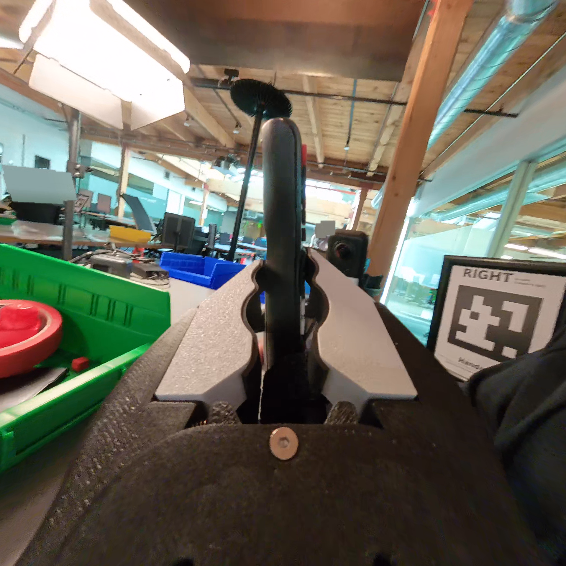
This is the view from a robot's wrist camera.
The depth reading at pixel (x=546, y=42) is 215 centimetres.
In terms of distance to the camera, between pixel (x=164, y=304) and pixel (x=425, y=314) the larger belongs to pixel (x=425, y=314).
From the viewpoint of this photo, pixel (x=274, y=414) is 11 centimetres away.
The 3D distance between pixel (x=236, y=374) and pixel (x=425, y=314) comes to 511 centimetres.
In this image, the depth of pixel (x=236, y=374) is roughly 7 centimetres.
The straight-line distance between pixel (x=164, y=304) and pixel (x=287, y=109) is 171 centimetres.
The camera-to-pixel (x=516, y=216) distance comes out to 248 centimetres.
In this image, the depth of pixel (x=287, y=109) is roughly 152 centimetres.
